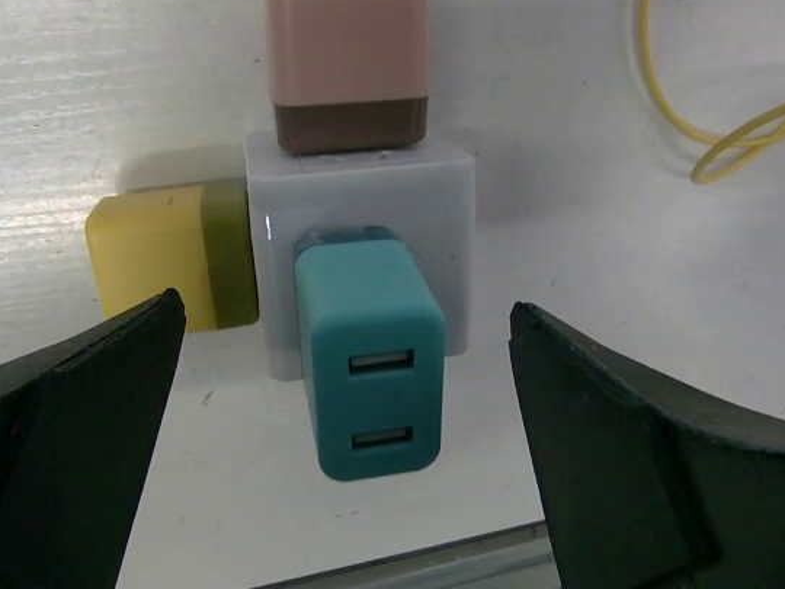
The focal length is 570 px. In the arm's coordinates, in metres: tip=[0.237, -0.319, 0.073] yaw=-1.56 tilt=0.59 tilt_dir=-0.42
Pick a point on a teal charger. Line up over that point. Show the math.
Teal charger: at (372, 320)
Going straight down, the gripper lands at: (345, 311)
Gap right in the picture ≈ -0.005 m (as if seen from straight overhead; perspective puts the point's pixel right of the landing spot)
Gap up in the picture ≈ 0.019 m
Picture right, in the arm's axes = (cos(yaw), sin(yaw)) = (cos(-1.56), sin(-1.56)) = (0.011, -1.000)
Picture up, in the arm's axes = (-sin(yaw), cos(yaw)) = (1.000, 0.011)
Move = gap right × picture right + gap up × picture up = -0.005 × (0.011, -1.000) + 0.019 × (1.000, 0.011) = (0.019, 0.005) m
Goal = tip + move = (0.237, -0.319) + (0.019, 0.005) = (0.256, -0.314) m
Distance to move = √(0.019² + 0.005²) = 0.01965 m
Lined up before the move (within 0.02 m)? 0.01965 < 0.02, so yes
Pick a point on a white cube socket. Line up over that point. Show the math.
White cube socket: at (415, 189)
Going straight down, the gripper lands at: (345, 311)
Gap right in the picture ≈ 0.017 m
Gap up in the picture ≈ 0.032 m
Picture right, in the arm's axes = (cos(yaw), sin(yaw)) = (cos(-1.56), sin(-1.56)) = (0.011, -1.000)
Picture up, in the arm's axes = (-sin(yaw), cos(yaw)) = (1.000, 0.011)
Move = gap right × picture right + gap up × picture up = 0.017 × (0.011, -1.000) + 0.032 × (1.000, 0.011) = (0.032, -0.017) m
Goal = tip + move = (0.237, -0.319) + (0.032, -0.017) = (0.269, -0.336) m
Distance to move = √(0.032² + (-0.017)²) = 0.036 m
Lined up before the move (within 0.02 m)? 0.036 ≥ 0.02, so no
